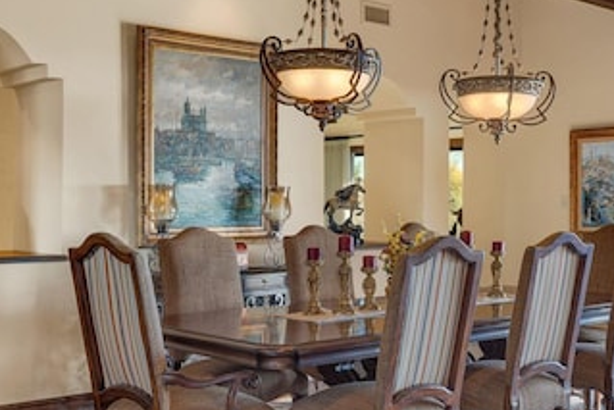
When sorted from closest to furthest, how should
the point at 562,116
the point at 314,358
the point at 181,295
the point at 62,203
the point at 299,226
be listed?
the point at 314,358 < the point at 181,295 < the point at 62,203 < the point at 299,226 < the point at 562,116

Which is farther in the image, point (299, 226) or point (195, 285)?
point (299, 226)

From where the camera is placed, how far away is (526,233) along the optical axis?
7.96 meters

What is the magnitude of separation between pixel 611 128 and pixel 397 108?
174 cm

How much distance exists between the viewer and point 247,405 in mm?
3400

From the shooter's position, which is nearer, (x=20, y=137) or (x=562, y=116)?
(x=20, y=137)

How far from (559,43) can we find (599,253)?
2.81m

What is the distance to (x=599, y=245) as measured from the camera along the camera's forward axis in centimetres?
551

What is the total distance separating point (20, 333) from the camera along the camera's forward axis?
5197 mm

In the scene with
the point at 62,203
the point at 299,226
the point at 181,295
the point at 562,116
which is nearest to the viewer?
the point at 181,295

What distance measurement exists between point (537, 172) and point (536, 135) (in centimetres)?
32

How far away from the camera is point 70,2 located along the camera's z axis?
5.42m

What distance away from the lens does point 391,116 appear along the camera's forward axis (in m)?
7.71

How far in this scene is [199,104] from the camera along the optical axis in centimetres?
593

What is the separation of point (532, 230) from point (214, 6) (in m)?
3.53

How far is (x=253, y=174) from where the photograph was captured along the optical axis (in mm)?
6205

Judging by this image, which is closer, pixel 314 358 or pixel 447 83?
pixel 314 358

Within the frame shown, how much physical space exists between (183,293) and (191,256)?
0.60ft

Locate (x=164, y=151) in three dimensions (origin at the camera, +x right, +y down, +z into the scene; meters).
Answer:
(-0.89, -0.34, 5.77)

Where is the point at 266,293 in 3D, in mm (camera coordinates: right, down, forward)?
(-253, 561, 5809)

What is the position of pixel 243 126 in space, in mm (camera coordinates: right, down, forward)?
(-420, -526, 6136)

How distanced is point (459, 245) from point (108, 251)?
4.09ft

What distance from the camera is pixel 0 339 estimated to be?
16.8 ft
